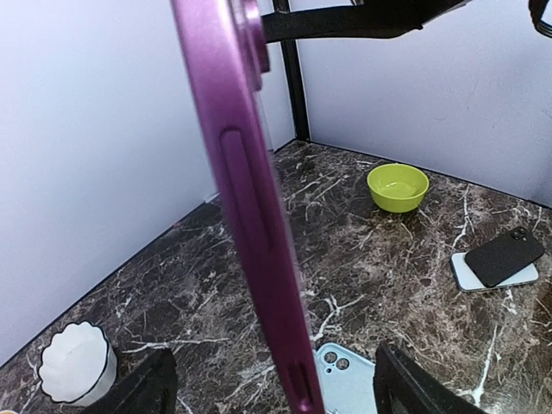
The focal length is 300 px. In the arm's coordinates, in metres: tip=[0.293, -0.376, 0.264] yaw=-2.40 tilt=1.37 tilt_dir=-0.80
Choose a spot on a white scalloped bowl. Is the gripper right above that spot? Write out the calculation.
White scalloped bowl: at (78, 373)
Spot straight below the gripper: below the image
Offset right in the image ≈ -0.339 m
Offset up in the image ≈ 0.081 m
Image right, in the arm's axes = (cos(yaw), sin(yaw)) = (cos(-2.40), sin(-2.40)) = (-0.737, -0.675)
Image up, in the arm's axes = (-sin(yaw), cos(yaw)) = (0.675, -0.737)
Move = offset right · image right + offset up · image up = -0.339 · (-0.737, -0.675) + 0.081 · (0.675, -0.737) = (0.305, 0.169) m
Goal = tip + move = (0.293, -0.376) + (0.305, 0.169) = (0.598, -0.207) m
Length of the move = √(0.305² + 0.169²) = 0.349 m
Lined up (within 0.02 m)? 0.349 ≥ 0.02, so no
